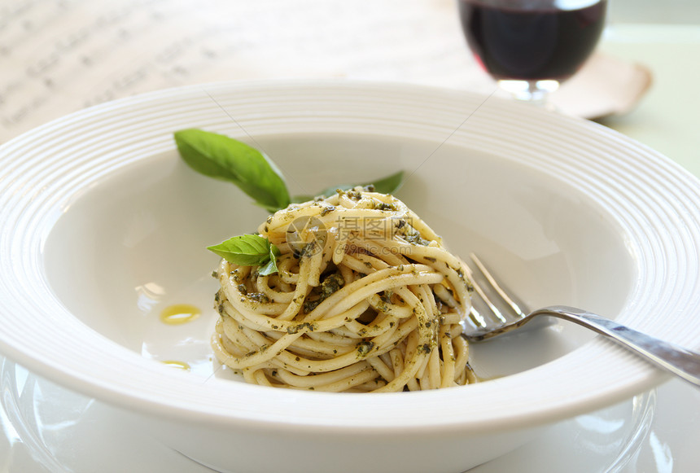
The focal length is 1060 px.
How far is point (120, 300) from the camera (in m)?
0.32
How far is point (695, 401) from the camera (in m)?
0.27
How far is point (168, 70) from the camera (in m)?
0.46
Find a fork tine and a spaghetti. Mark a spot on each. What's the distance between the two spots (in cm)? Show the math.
Fork tine: at (496, 290), depth ~ 32.8 cm
Spaghetti: at (347, 302), depth ~ 28.3 cm
Offset in the image plane ~ 4.6 cm
Depth offset = 32.8 - 28.3 = 4.5 cm
Straight-line distance = sqrt(offset in the image plane**2 + depth offset**2) = sqrt(4.6**2 + 4.5**2) = 6.4 cm
